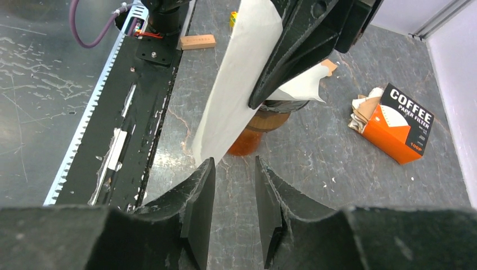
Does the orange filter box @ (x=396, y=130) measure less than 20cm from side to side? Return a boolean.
true

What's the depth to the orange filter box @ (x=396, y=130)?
Close to 50.9cm.

